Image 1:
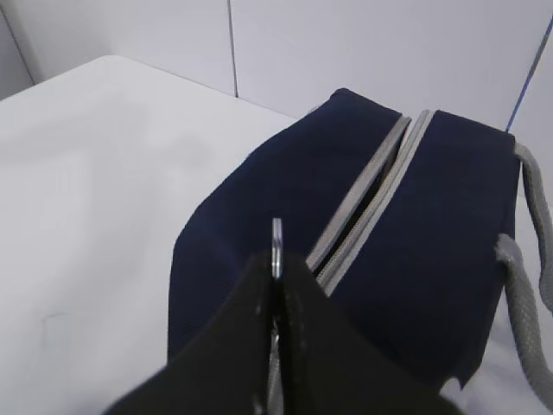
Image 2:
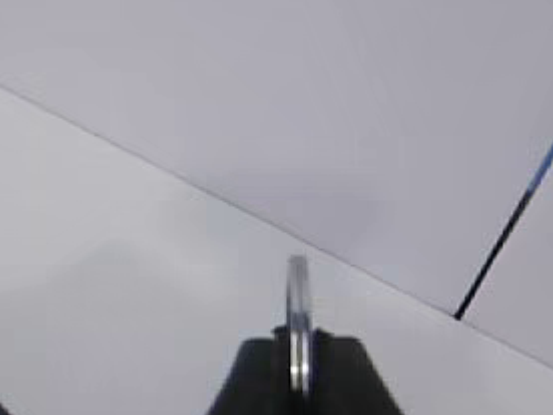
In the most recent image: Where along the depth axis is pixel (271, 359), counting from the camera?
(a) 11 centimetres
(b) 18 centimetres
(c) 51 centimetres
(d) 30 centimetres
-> a
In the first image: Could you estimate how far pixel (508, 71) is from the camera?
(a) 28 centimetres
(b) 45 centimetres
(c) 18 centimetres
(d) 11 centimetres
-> b
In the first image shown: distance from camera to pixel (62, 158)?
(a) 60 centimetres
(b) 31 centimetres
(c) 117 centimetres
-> a
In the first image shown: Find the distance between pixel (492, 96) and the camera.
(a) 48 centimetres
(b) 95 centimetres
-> a
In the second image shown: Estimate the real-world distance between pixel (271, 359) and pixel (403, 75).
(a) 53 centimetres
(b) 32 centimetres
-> b
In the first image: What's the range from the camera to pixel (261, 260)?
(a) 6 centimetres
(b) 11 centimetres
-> b
